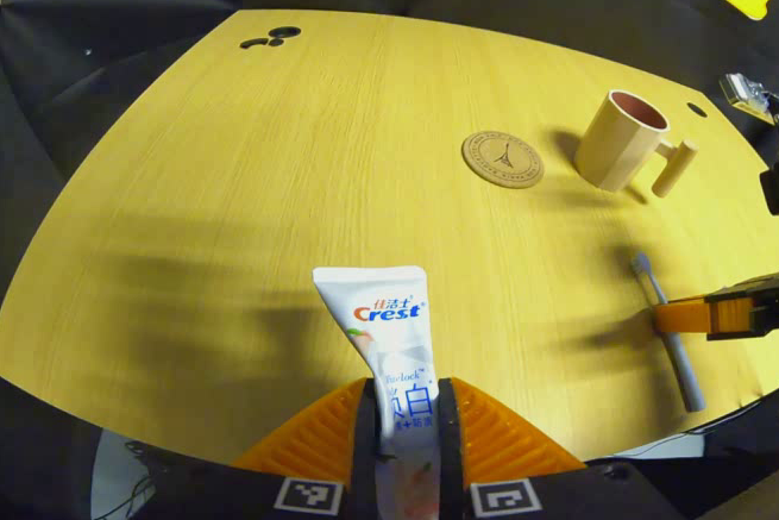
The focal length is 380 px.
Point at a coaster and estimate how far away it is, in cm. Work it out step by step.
Location: (501, 156)
Edge pixels: (464, 140), (540, 178)
Size in pixels = sqrt((540 - 464)^2 + (178 - 140)^2) = 85 px
Real size ≈ 9.6 cm
Distance = focal length * real size / size in pixels = 380 * 9.6 / 85 = 42.9 cm
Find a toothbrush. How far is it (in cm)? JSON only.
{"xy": [638, 263], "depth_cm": 33.1}
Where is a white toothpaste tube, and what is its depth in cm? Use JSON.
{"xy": [374, 295], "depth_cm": 13.1}
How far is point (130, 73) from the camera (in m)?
0.547
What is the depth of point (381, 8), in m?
0.617
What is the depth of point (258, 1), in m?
0.580
